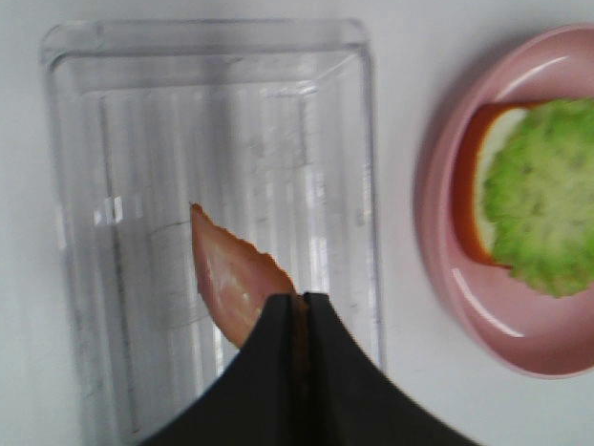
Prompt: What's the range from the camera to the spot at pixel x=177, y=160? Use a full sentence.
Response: The camera sees the spot at pixel x=177, y=160 at a depth of 9.2 in.

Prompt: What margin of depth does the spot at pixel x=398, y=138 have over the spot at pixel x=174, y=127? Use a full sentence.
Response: The range offset of the spot at pixel x=398, y=138 beyond the spot at pixel x=174, y=127 is 1.7 in.

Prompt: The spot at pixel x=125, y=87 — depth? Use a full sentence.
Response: The camera depth at the spot at pixel x=125, y=87 is 8.8 in.

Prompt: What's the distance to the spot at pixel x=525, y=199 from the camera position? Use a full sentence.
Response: From the viewpoint of this photo, the spot at pixel x=525, y=199 is 10.9 in away.

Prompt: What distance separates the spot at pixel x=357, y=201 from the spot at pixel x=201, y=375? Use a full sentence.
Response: A straight line from the spot at pixel x=357, y=201 to the spot at pixel x=201, y=375 would be 5.0 in long.

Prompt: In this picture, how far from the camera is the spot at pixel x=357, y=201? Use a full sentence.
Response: The spot at pixel x=357, y=201 lies at roughly 10.7 in from the camera.

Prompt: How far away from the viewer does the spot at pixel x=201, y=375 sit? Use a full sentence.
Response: Along the camera's viewing axis, the spot at pixel x=201, y=375 is 9.9 in out.

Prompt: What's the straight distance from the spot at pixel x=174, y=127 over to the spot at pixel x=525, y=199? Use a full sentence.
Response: As the crow flies, the spot at pixel x=174, y=127 to the spot at pixel x=525, y=199 is 7.9 in.

